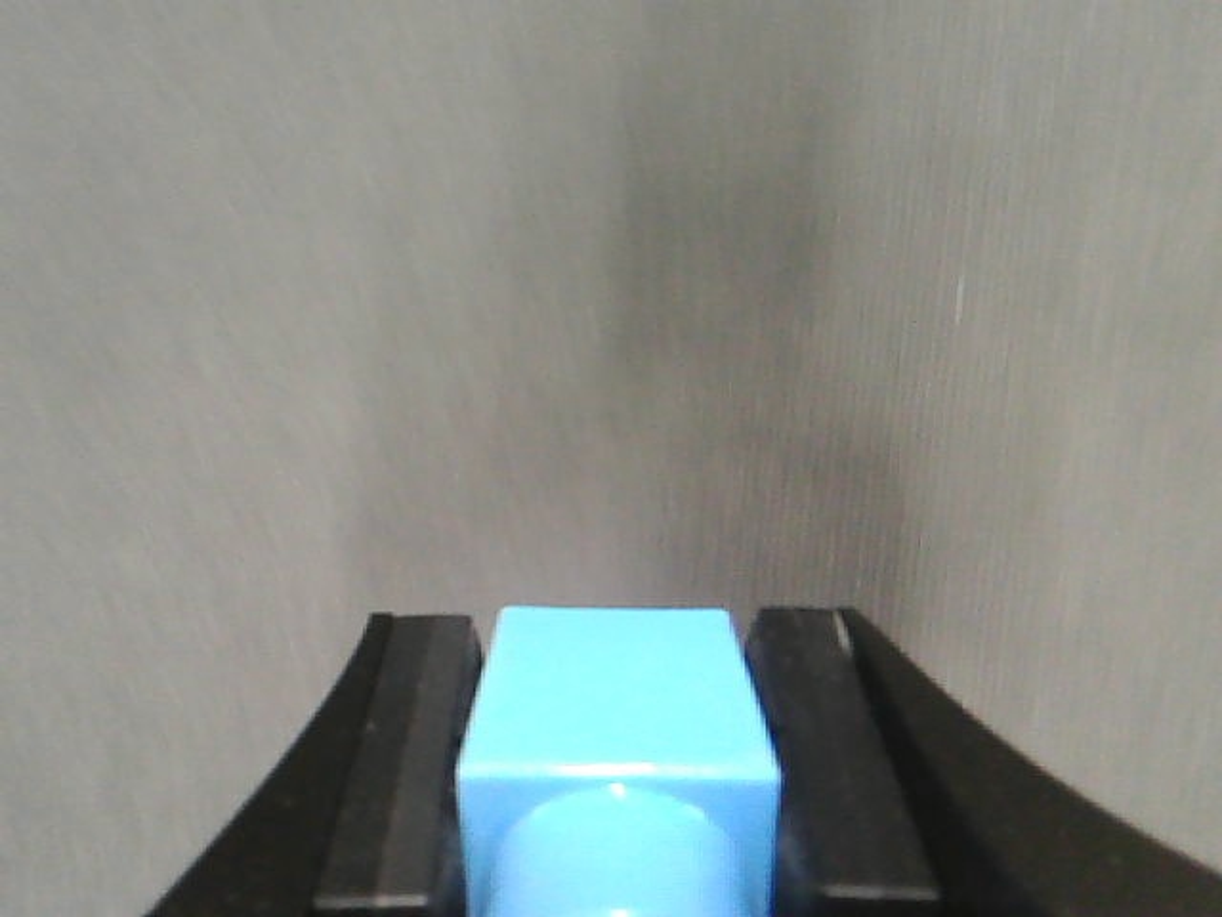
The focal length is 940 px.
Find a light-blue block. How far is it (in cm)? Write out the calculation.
Position in the image: (621, 774)
Edges: (459, 762), (776, 762)
Span in pixels = 776 - 459 = 317 px
Physical span ≈ 2.8 cm
Depth = focal length · physical span / span in pixels = 940 · 2.8 / 317 = 8.3 cm
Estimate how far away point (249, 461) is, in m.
0.23
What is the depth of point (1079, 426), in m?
0.23
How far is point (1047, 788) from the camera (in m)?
0.08
